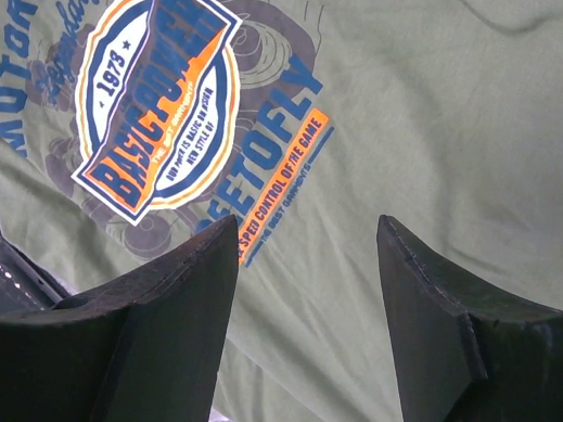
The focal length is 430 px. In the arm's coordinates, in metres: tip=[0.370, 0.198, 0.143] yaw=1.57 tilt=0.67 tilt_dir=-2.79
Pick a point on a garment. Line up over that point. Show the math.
Garment: at (449, 72)
Spot straight below the gripper: (370, 153)
Error right in the image ≈ 0.045 m
Error up in the image ≈ 0.051 m
Image right, in the arm's axes = (cos(yaw), sin(yaw)) = (cos(1.57), sin(1.57)) = (0.001, 1.000)
Image up, in the arm's axes = (-sin(yaw), cos(yaw)) = (-1.000, 0.001)
Move = error right · image right + error up · image up = 0.045 · (0.001, 1.000) + 0.051 · (-1.000, 0.001) = (-0.051, 0.045) m
Target = tip + move = (0.370, 0.198) + (-0.051, 0.045) = (0.319, 0.243) m
Distance to move = √((-0.051)² + 0.045²) = 0.068 m
Lined up already (within 0.02 m)? 0.068 ≥ 0.02, so no
